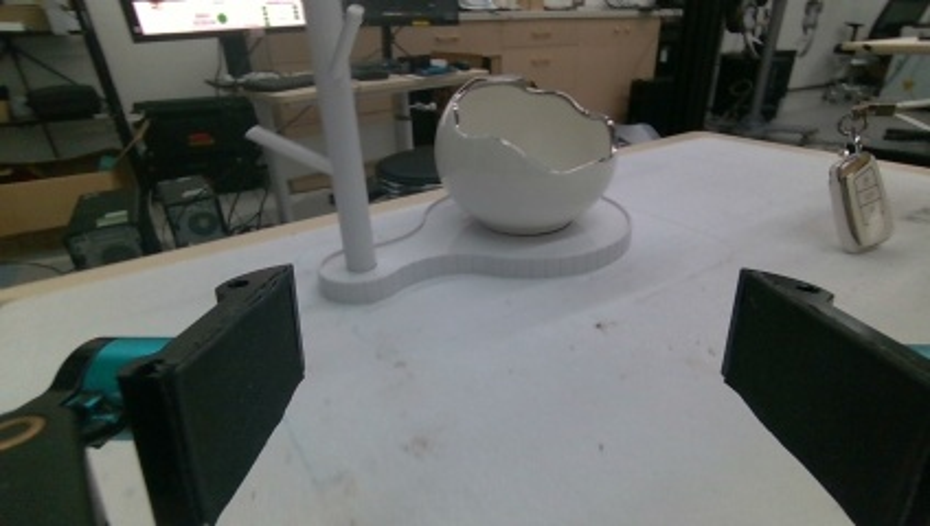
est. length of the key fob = 7.1 cm
